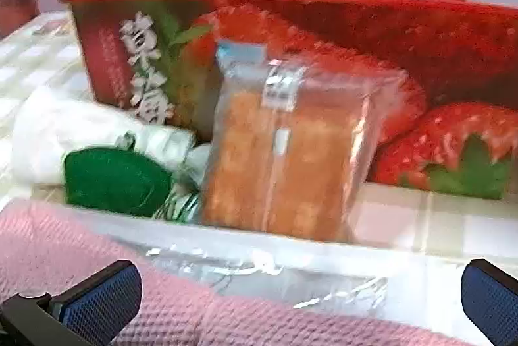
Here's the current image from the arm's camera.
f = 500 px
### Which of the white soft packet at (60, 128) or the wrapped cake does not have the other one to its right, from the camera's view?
the wrapped cake

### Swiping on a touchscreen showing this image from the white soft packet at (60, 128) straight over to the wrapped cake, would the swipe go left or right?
right

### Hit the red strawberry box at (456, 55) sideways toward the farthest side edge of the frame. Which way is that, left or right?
left

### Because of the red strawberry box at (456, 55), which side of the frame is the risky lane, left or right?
right

